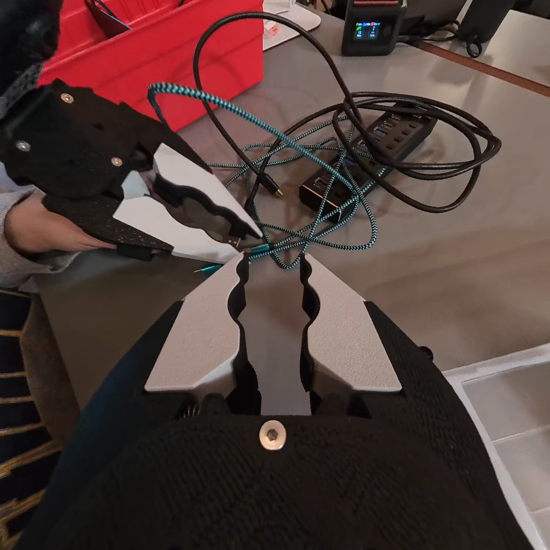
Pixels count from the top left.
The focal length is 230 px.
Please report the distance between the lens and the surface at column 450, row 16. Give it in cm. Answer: 36.7cm
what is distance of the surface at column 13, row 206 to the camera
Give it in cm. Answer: 17.5cm
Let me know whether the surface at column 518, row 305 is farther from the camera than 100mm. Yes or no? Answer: yes
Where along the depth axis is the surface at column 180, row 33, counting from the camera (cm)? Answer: 23.4cm
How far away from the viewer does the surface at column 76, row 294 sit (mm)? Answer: 220mm
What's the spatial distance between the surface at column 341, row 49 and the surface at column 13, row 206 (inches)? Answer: 18.2in
